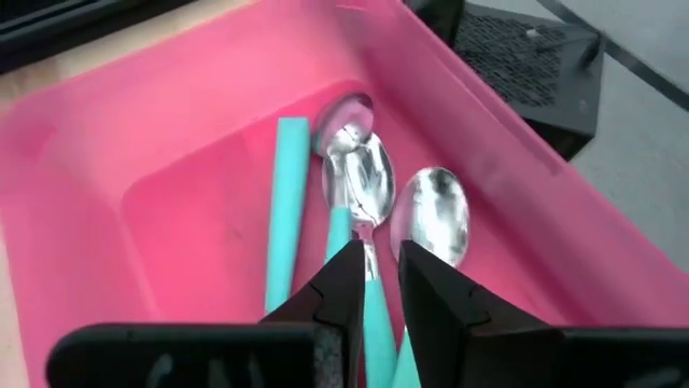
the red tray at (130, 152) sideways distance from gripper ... 130 mm left.
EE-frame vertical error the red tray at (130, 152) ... 13 mm up.
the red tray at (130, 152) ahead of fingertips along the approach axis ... 90 mm.
